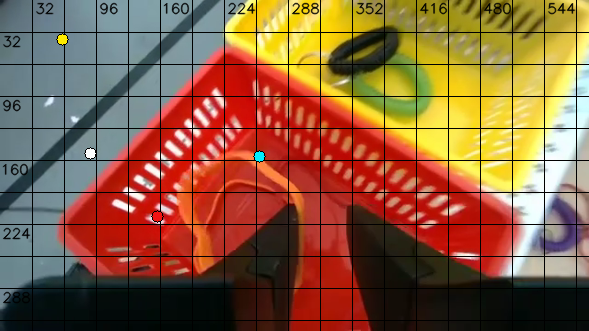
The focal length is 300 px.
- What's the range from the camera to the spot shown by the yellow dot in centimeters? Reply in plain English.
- In camera coordinates, the spot shown by the yellow dot has a depth of 148.0 centimetres.
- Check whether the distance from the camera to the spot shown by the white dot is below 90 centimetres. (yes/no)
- no
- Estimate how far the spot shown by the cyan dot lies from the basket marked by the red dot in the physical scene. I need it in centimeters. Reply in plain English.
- The Euclidean distance from the basket marked by the red dot to the spot shown by the cyan dot measures 6.7 centimetres.
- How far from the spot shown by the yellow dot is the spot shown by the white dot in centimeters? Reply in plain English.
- The spot shown by the white dot and the spot shown by the yellow dot sit about 68.8 centimetres from each other.
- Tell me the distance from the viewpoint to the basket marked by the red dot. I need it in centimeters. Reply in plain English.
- The depth at the basket marked by the red dot is 16.3 centimetres.
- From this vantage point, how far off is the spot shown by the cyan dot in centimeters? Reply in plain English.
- The spot shown by the cyan dot lies at roughly 18.6 centimetres from the camera.
